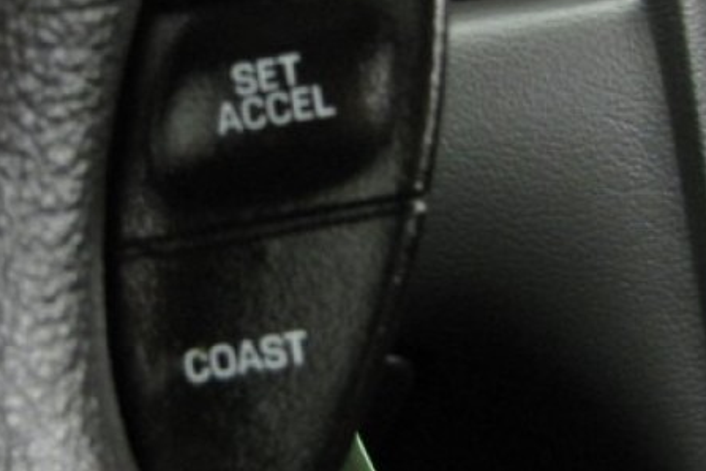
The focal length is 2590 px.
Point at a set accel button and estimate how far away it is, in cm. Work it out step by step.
Position in the image: (280, 101)
Edge pixels: (125, 184), (430, 18)
Size in pixels = √((430 − 125)² + (184 − 18)²) = 347 px
Physical size ≈ 3.0 cm
Distance from the camera = focal length × physical size ÷ size in pixels = 2590 × 3.0 ÷ 347 = 22.4 cm
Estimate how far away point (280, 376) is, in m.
0.223
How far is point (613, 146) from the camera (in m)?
0.358
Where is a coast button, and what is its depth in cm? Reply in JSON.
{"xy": [253, 384], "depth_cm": 22.3}
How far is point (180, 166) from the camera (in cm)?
22.6
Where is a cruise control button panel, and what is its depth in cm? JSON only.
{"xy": [277, 138], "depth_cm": 22.8}
